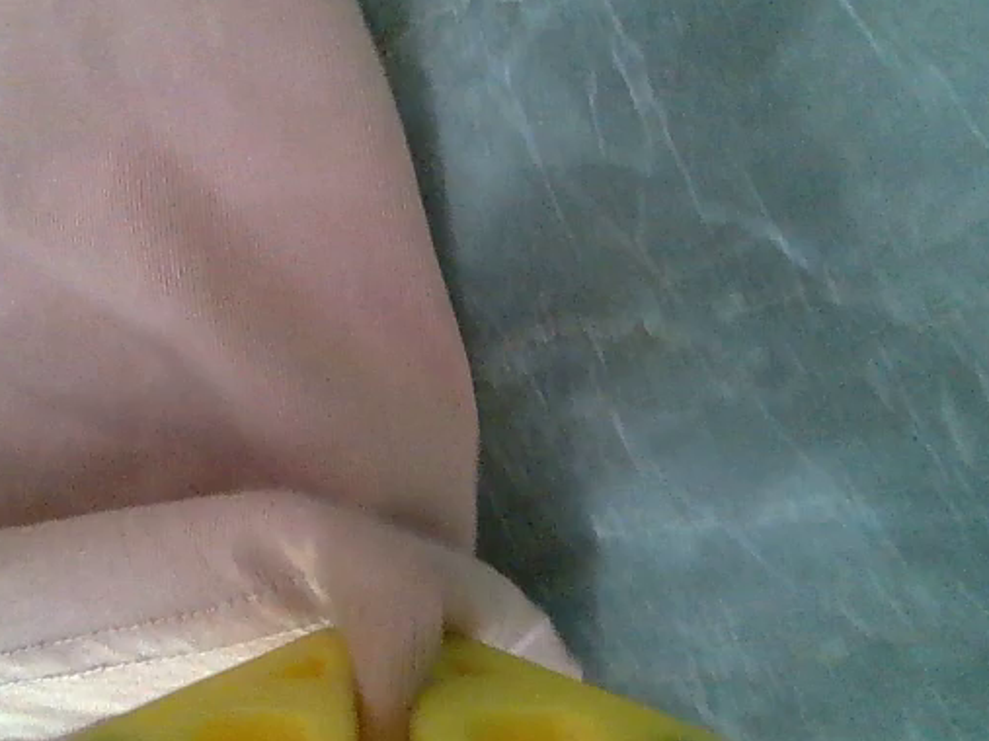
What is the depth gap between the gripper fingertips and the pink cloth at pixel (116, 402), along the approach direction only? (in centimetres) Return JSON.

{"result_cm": 5.5}

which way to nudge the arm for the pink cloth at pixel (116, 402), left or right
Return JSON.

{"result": "left"}

